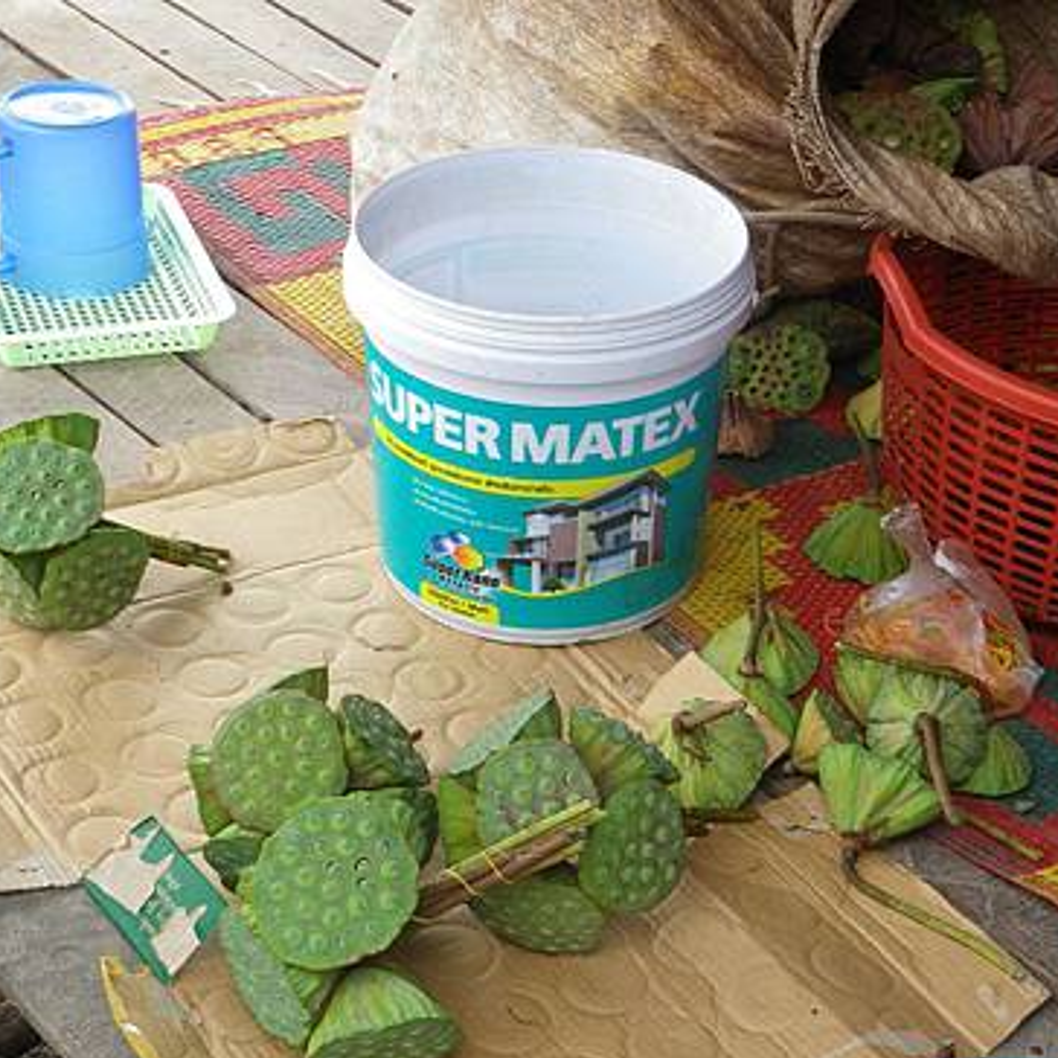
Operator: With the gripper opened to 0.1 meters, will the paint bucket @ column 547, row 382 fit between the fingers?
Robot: no
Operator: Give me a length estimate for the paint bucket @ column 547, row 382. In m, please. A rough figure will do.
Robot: 0.3 meters.
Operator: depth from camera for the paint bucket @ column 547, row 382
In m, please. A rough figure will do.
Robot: I'd say 2.0 meters.
